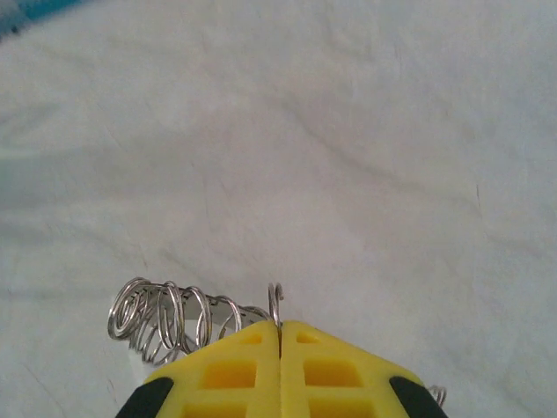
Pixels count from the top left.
How much distance separates the camera from point (491, 317), in centimeters? Answer in JSON.
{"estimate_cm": 26.6}
quick q: point (274, 339) farther from cam than point (262, 105)? Answer in JSON.
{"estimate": false}
Which of point (161, 80) or point (435, 171) is the shorter distance from the camera? Answer in JSON.
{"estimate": "point (435, 171)"}
Find the distance between point (274, 339) and point (161, 80). (in centimeters) Answer in JSON.
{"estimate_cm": 41.0}
the camera and point (27, 267) more than 50cm apart? Answer in JSON.
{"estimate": false}
what is distance of point (120, 33) to the camera
(in centimeters) Answer in JSON.
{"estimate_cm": 46.4}
